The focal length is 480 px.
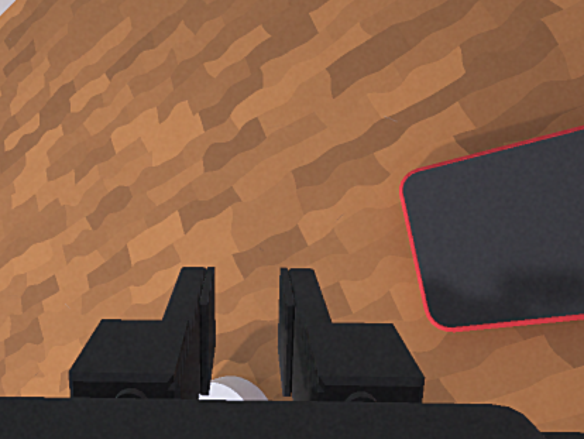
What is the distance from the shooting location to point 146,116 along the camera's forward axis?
30.3 centimetres

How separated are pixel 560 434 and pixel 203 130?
0.779 ft

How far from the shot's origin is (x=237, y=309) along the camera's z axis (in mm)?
258

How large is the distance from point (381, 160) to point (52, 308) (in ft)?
0.794

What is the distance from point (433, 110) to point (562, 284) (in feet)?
0.293

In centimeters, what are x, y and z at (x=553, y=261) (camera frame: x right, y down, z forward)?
(9.8, 1.6, 19.3)

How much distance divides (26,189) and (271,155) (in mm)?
211

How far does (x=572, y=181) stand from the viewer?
19.3 cm

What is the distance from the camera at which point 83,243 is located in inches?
12.36

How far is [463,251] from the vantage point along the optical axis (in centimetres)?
20.6

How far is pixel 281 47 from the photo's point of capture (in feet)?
0.870

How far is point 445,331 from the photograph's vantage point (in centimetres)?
20.8

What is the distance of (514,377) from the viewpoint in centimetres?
20.1

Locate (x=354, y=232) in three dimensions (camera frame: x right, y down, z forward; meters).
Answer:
(0.030, 0.006, 0.235)
